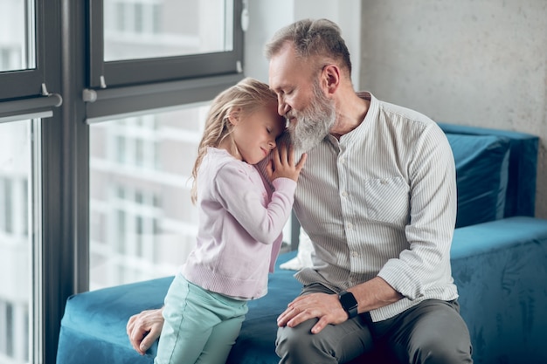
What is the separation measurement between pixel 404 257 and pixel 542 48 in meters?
1.29

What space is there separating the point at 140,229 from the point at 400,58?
47.9 inches

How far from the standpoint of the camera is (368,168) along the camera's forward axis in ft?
7.19

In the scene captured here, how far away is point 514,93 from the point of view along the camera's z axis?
123 inches

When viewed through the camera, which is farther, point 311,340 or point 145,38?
point 145,38

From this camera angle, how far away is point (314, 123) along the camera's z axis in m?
2.15

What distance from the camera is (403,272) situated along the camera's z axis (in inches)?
81.6

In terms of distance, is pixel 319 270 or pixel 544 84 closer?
pixel 319 270

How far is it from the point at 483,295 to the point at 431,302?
1.49 feet

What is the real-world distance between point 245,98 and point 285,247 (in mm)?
1328

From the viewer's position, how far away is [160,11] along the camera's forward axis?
10.1 ft

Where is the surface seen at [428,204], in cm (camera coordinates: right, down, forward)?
(38, 6, 211)

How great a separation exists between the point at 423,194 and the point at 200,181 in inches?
21.4

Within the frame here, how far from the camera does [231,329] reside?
84.7 inches

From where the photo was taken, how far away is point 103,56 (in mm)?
2738

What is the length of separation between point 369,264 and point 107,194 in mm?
1148

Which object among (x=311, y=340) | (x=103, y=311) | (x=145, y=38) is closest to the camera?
(x=311, y=340)

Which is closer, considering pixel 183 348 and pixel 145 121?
pixel 183 348

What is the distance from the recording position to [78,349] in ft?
8.17

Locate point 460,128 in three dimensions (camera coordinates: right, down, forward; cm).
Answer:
(68, -19, 317)

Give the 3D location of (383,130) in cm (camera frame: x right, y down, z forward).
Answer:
(28, -13, 220)

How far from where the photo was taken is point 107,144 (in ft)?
9.71

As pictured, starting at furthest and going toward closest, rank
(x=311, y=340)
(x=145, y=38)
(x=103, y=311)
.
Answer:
(x=145, y=38), (x=103, y=311), (x=311, y=340)
